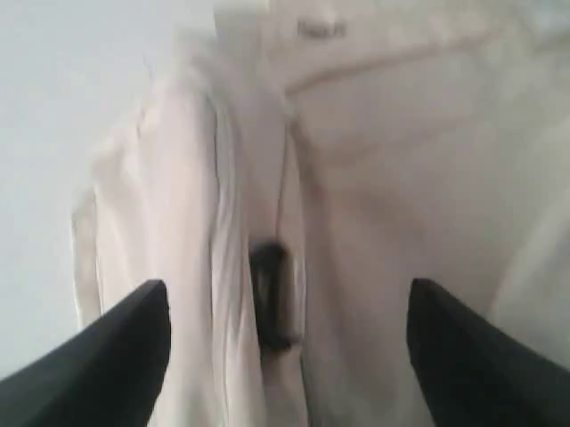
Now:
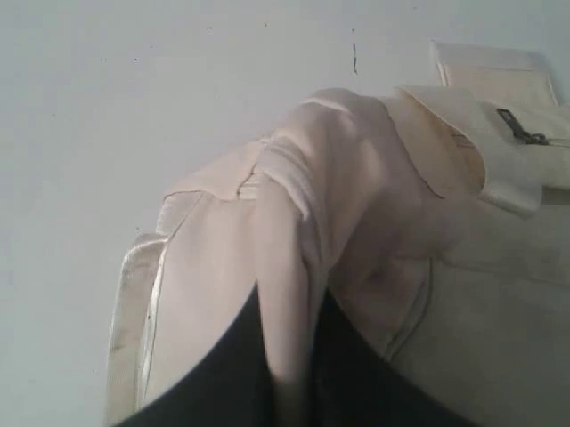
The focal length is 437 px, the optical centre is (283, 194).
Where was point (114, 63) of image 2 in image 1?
out of view
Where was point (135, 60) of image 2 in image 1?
out of view
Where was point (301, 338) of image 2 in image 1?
on the gripper
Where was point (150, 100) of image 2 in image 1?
out of view
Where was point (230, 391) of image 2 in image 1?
on the gripper
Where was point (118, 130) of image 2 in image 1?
out of view
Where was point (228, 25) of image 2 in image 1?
[30, 115]
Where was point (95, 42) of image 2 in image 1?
out of view
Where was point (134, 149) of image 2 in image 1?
out of view
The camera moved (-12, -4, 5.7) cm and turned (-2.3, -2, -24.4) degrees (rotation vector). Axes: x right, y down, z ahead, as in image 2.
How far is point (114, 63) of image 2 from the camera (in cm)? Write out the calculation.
In image 1: out of view, so can't triangulate
Depth ~ 32.2 cm
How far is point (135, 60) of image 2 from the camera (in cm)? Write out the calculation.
In image 1: out of view, so can't triangulate
Depth ~ 32.7 cm
